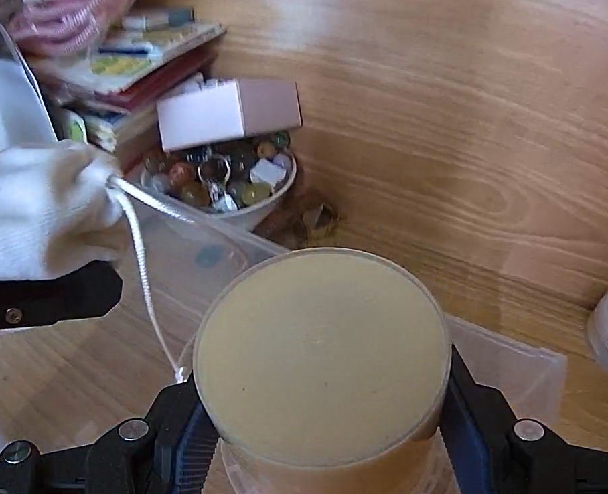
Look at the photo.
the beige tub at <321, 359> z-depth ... 0.08 m
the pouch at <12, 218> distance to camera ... 0.09 m
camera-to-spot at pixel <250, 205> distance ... 0.26 m
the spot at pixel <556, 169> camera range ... 0.23 m
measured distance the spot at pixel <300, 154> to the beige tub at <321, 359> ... 0.25 m
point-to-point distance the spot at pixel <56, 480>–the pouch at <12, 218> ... 0.06 m
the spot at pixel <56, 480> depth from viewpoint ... 0.06 m
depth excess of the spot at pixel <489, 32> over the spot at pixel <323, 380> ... 0.13 m
